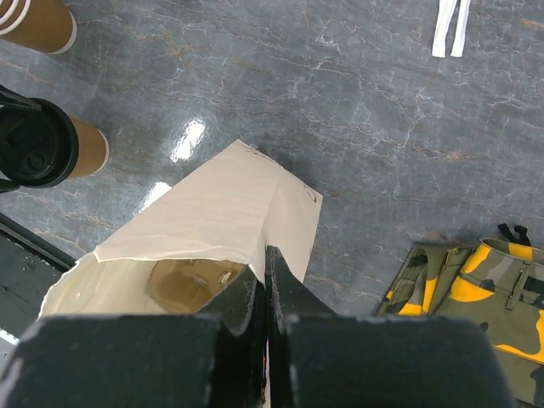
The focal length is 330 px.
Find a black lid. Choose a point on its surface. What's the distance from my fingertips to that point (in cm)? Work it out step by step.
Where the fingertips would meet: at (266, 251), depth ~ 14.9 cm
Black lid: at (38, 139), depth ~ 31.8 cm
Ahead = object depth - fingertip depth = 31.8 - 14.9 = 16.9 cm
Right of the fingertips ~ -22.2 cm
Down from the fingertips ~ -8.4 cm
Distance = sqrt(ahead**2 + right**2 + down**2) = sqrt(16.9**2 + (-22.2)**2 + (-8.4)**2) = 29.1 cm
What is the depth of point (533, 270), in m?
0.365
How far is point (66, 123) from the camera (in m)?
0.327
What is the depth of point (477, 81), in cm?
38.9
